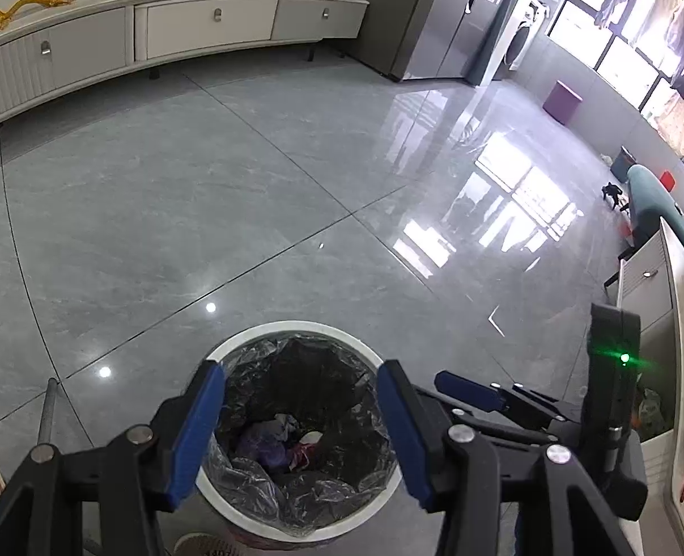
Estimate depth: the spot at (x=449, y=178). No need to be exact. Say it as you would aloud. forty-eight inches
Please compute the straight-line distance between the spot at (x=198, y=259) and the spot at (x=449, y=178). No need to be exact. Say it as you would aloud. thirty-seven inches
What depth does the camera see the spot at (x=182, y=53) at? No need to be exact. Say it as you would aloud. thirty-nine inches
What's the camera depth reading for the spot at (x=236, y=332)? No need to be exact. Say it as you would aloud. twenty-six inches
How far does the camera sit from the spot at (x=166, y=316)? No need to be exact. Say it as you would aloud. twenty-four inches
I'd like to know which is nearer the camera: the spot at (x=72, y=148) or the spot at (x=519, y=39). the spot at (x=72, y=148)
